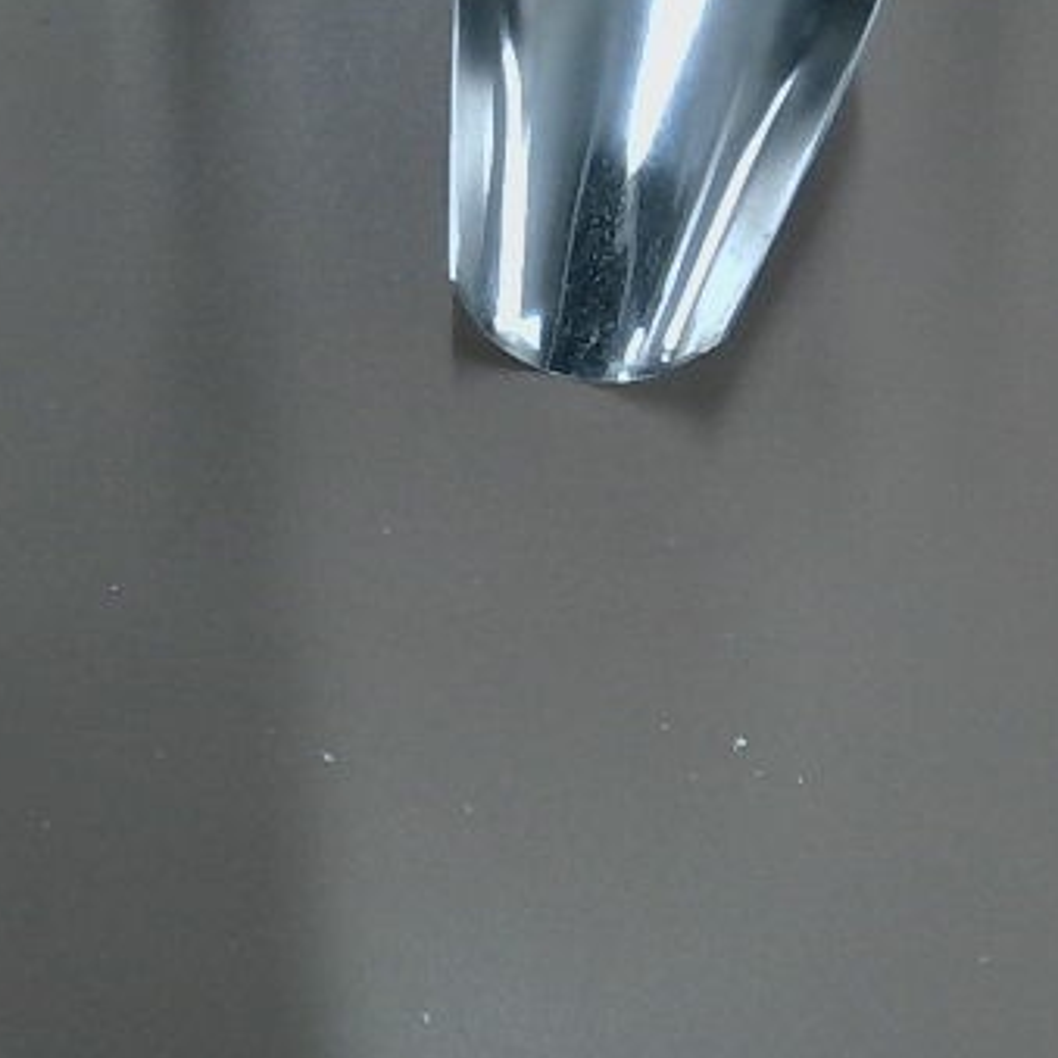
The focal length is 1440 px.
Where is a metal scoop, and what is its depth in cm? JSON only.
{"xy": [660, 14], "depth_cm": 33.8}
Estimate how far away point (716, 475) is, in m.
0.365
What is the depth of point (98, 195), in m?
0.367
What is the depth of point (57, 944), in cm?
36.6
